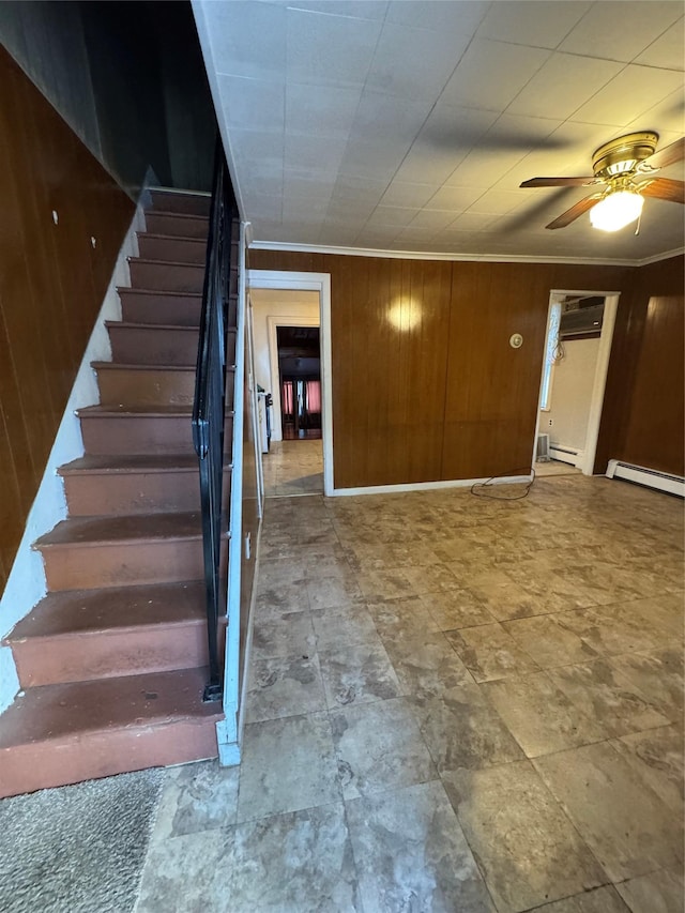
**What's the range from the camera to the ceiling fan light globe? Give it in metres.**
1.70 metres

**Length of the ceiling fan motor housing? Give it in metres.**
0.29 metres

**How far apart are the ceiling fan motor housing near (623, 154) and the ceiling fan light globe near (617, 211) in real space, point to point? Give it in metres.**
0.21 metres

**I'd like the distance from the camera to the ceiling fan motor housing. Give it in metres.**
1.67 metres

